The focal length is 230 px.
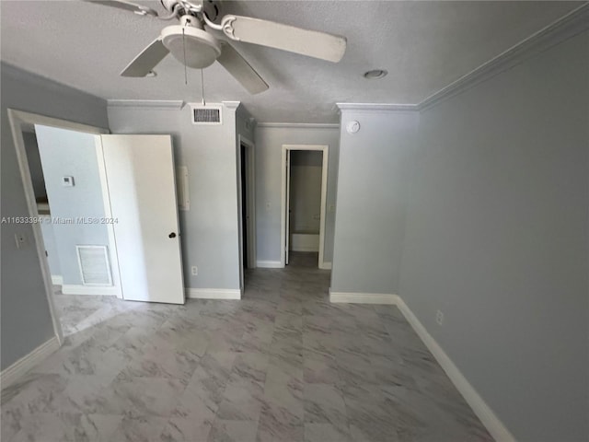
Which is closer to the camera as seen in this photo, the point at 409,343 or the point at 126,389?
the point at 126,389

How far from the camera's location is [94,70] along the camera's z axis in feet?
5.66

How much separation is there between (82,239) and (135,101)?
69.6 inches

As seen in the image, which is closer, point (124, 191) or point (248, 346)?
point (248, 346)

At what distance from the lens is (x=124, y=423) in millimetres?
1476

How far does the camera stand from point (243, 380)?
1.80 metres

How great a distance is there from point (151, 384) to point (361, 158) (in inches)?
109

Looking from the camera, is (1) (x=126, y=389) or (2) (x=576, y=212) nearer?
(2) (x=576, y=212)

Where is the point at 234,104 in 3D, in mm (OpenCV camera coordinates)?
(-627, -1211, 2430)

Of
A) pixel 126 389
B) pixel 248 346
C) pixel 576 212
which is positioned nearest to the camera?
pixel 576 212

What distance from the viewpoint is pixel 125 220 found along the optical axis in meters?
2.64

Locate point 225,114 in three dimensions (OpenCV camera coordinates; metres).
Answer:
(-0.75, -1.14, 2.52)

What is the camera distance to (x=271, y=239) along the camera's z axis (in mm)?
3949

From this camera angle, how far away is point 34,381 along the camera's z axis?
1760 millimetres

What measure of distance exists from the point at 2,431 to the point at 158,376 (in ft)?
2.66

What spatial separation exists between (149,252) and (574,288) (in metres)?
3.37

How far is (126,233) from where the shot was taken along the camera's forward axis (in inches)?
105

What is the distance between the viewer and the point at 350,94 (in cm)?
213

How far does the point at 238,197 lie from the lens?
276 cm

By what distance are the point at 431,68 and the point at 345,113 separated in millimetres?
987

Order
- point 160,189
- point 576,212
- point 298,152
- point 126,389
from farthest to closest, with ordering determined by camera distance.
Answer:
point 298,152
point 160,189
point 126,389
point 576,212

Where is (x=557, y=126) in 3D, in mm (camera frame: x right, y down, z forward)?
(1275, -458, 1134)

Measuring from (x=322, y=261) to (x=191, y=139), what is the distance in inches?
104
